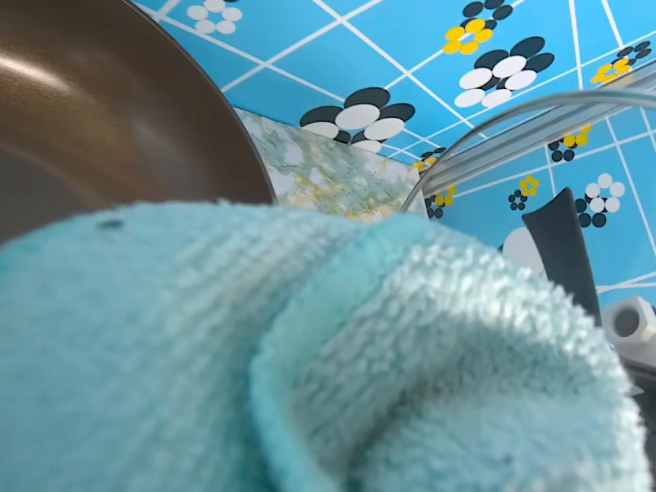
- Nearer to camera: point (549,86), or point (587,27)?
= point (587,27)
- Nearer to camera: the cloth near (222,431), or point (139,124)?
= cloth near (222,431)
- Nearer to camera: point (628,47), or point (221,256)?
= point (221,256)
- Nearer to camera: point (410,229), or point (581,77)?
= point (410,229)
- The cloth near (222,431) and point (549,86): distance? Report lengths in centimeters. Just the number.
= 61.7
